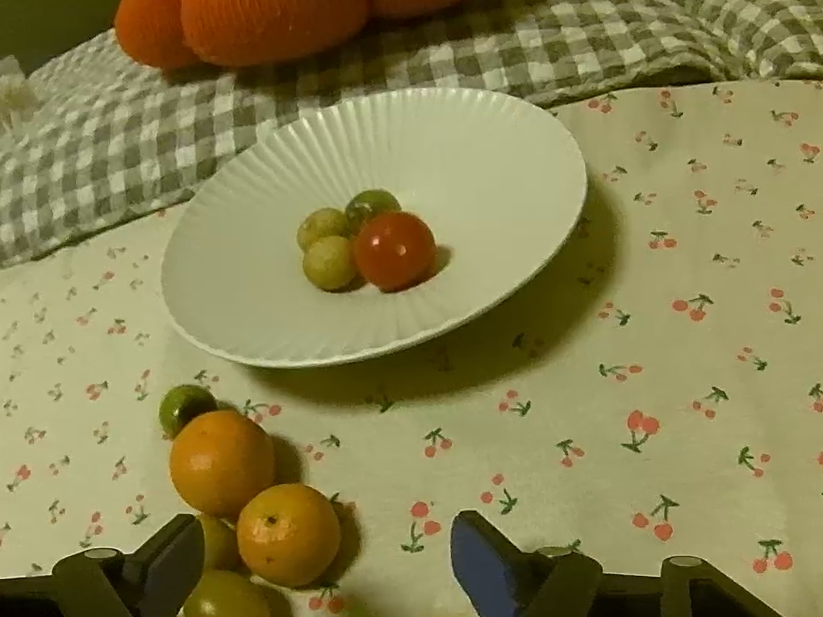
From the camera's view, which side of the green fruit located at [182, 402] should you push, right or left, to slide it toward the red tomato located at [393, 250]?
left
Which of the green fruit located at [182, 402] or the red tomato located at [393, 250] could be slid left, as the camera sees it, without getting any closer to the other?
the green fruit
